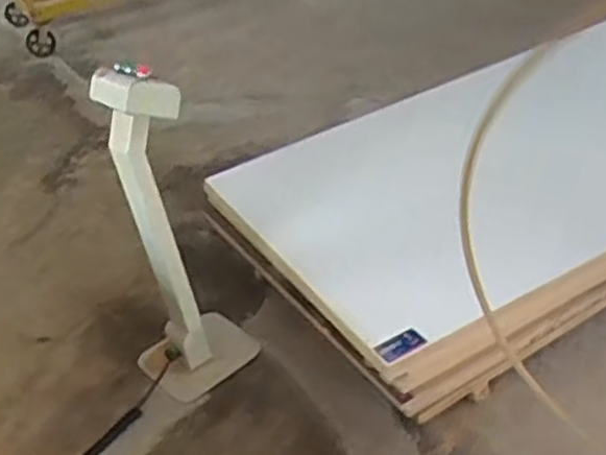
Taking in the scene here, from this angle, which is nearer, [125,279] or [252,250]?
[252,250]

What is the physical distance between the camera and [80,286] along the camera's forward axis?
2562 millimetres

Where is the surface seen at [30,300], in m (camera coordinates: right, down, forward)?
(-0.899, 0.239, 2.462)

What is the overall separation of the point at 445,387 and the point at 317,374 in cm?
38.2

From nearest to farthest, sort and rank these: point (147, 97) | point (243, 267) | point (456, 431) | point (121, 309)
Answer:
point (147, 97)
point (456, 431)
point (121, 309)
point (243, 267)

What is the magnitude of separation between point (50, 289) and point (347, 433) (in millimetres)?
1173

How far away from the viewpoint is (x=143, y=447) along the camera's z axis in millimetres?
1925

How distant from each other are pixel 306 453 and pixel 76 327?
1099mm

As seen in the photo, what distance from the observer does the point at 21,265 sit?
2.677m

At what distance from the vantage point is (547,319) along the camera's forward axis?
202.0 centimetres

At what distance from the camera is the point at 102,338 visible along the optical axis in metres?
2.266

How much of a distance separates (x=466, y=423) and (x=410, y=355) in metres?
0.230

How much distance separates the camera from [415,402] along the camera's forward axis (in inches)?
70.72

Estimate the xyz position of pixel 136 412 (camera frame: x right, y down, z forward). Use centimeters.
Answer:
(-44.9, 49.8, 200.5)

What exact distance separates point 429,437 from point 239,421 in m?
0.492

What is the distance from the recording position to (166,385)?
80.60 inches

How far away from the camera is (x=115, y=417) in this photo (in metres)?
2.031

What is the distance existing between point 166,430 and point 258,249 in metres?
0.572

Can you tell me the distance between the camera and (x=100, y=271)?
8.602 feet

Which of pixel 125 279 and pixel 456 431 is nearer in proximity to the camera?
pixel 456 431

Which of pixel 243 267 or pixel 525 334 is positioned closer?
pixel 525 334

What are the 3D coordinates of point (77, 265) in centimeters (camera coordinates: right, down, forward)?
(-77.4, 13.1, 255.9)

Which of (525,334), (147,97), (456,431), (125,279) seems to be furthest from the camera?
(125,279)
